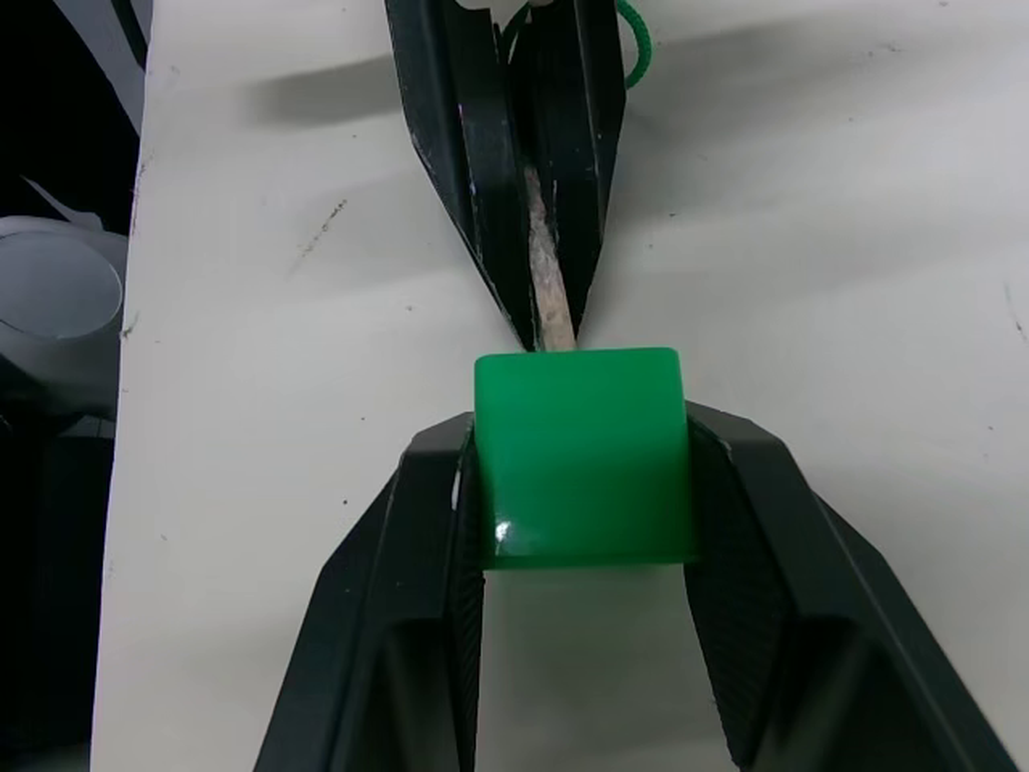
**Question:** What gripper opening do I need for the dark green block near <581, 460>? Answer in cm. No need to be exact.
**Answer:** roughly 3cm

